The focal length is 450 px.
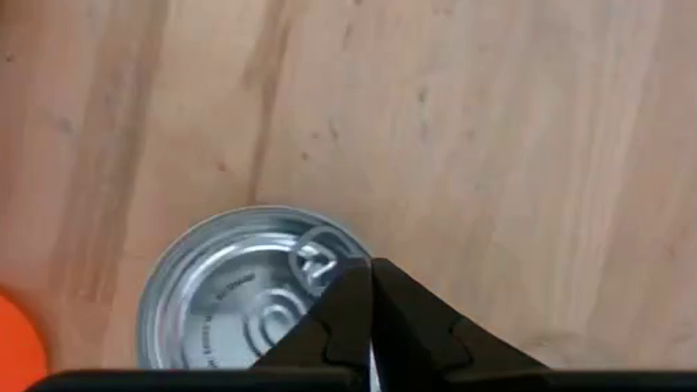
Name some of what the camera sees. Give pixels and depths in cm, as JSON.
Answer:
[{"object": "silver can", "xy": [247, 294], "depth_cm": 15.6}]

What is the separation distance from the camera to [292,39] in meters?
0.168

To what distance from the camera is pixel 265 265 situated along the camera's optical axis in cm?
15.5

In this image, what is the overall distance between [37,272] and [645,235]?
234 mm

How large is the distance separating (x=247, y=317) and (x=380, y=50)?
0.111 m

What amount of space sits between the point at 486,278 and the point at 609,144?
7.0cm

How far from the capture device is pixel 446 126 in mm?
172

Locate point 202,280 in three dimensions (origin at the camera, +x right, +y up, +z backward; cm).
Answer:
(-5.1, -3.0, -15.3)

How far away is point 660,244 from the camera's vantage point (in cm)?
17.8

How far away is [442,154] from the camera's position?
17.2 centimetres

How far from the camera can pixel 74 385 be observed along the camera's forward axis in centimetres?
3.4

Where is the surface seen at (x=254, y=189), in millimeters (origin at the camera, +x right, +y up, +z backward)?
(-36, 2, -167)

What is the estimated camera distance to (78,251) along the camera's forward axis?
16.3 cm

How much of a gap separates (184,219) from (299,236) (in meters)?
0.046

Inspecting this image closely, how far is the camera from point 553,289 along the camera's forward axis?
0.574ft
